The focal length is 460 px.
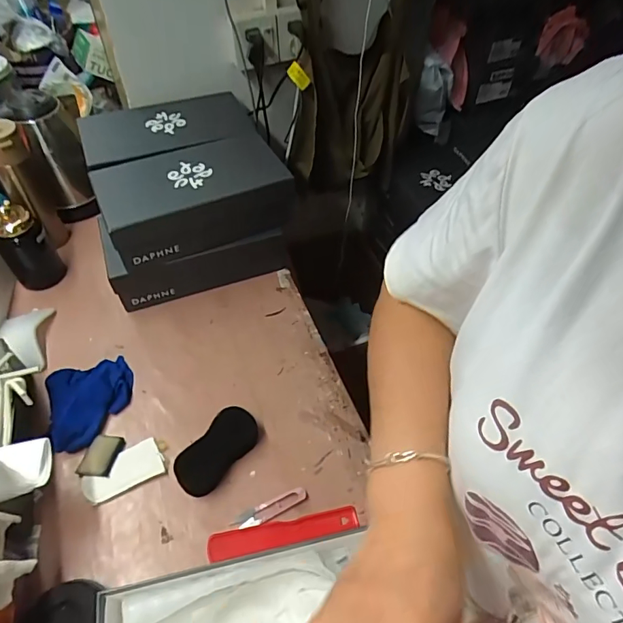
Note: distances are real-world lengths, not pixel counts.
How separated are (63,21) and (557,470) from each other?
50.36 inches

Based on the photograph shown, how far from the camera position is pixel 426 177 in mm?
1118

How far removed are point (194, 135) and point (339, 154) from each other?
413mm

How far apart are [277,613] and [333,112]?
0.975 metres

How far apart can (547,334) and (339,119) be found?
971 millimetres

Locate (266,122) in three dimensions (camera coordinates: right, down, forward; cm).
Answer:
(-9.6, -40.7, 98.4)

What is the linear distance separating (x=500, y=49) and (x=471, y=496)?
117.2 centimetres

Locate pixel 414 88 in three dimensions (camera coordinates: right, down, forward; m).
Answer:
(0.239, -0.519, 1.060)

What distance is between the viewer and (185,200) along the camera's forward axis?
27.53 inches

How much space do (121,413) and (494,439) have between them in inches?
22.72

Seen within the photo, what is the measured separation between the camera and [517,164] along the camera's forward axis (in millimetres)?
249

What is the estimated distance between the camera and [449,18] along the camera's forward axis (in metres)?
1.107

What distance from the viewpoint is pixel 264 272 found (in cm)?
86.3

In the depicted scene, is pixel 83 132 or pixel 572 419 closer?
pixel 572 419

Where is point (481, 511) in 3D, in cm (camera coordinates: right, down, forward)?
(10.5, 12.4, 28.2)

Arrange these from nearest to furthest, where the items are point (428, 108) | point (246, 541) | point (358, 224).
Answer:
1. point (246, 541)
2. point (428, 108)
3. point (358, 224)

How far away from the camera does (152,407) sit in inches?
27.07

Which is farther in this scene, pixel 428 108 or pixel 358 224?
pixel 358 224

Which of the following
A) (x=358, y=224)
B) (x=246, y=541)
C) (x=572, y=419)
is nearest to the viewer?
(x=572, y=419)

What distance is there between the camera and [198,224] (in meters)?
0.722

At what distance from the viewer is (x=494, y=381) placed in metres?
0.263

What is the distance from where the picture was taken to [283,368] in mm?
743
